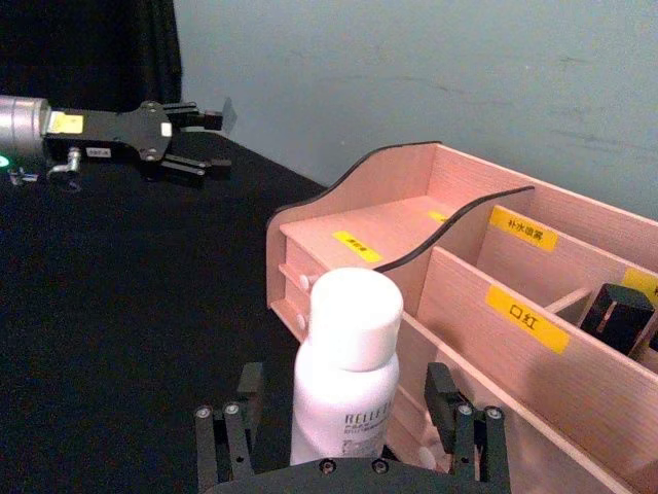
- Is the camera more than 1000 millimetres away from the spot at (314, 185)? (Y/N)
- N.
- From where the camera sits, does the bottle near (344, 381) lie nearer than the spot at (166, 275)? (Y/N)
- Y.
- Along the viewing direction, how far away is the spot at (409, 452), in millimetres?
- 247 millimetres.
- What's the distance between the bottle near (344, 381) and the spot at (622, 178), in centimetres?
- 33.5 centimetres.
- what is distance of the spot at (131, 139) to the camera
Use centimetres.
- 34.8 centimetres.
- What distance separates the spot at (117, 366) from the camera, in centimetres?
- 29.8 centimetres.
